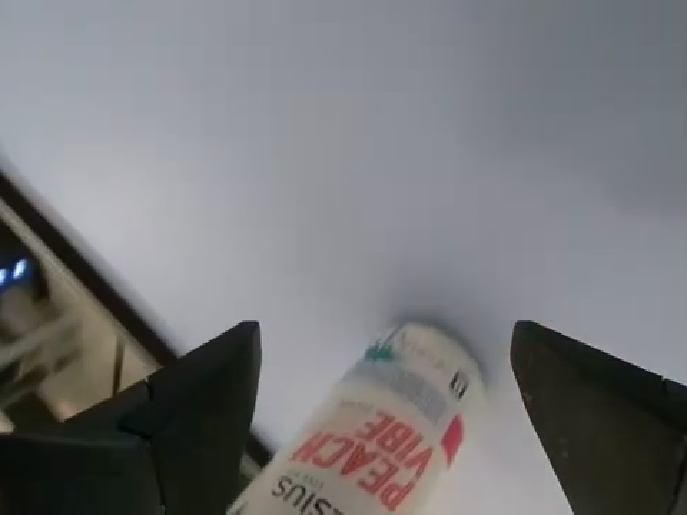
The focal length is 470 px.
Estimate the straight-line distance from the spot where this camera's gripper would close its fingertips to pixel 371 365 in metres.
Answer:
0.086

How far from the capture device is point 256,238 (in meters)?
0.250

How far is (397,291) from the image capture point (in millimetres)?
202

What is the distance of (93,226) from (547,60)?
375 millimetres

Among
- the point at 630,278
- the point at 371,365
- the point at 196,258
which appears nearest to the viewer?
the point at 630,278

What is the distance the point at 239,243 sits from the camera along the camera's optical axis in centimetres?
26.3

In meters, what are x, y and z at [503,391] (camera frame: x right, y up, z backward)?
(0.066, -0.055, -0.190)

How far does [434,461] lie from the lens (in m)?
0.171

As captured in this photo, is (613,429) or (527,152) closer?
(613,429)

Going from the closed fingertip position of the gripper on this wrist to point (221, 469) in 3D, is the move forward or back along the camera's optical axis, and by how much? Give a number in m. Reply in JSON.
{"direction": "back", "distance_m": 0.028}

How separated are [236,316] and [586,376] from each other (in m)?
0.255

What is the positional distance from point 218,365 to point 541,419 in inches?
2.53

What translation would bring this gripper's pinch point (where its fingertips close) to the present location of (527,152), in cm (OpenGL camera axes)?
(4.6, 5.2, -3.1)

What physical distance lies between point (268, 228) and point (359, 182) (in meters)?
0.071

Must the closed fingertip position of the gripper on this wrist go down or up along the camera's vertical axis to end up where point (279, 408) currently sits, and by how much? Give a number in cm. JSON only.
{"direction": "down", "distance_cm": 8.8}

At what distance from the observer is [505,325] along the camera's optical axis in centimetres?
17.5

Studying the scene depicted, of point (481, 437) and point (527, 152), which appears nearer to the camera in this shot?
point (527, 152)

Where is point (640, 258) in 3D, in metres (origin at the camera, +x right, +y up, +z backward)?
(0.086, 0.000, -0.134)

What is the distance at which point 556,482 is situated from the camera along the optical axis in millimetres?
197

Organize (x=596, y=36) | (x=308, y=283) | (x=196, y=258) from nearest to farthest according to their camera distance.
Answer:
(x=596, y=36), (x=308, y=283), (x=196, y=258)

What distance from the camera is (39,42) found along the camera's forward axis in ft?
0.981

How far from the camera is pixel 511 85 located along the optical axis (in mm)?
134

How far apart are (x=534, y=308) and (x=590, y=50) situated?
0.084 m

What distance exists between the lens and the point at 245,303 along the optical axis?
29.1 centimetres

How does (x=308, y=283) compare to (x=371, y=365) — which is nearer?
(x=371, y=365)

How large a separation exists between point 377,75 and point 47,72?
26.7cm

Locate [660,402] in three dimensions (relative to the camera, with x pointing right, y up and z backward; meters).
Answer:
(0.045, -0.021, -0.065)
